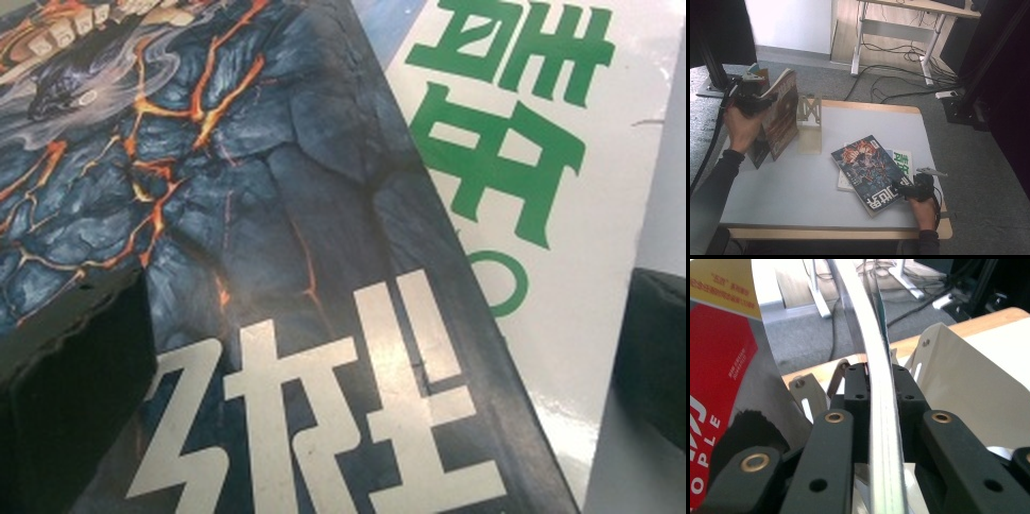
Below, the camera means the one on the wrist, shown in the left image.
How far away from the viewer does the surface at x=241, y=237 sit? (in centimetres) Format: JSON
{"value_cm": 10.7}
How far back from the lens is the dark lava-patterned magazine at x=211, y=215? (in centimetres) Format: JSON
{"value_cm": 11.3}
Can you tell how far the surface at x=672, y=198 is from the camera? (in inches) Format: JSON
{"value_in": 4.4}
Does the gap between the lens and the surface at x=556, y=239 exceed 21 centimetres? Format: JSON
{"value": false}
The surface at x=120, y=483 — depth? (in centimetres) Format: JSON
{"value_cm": 8.3}
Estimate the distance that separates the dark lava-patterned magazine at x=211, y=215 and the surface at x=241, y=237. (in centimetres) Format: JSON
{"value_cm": 1.2}
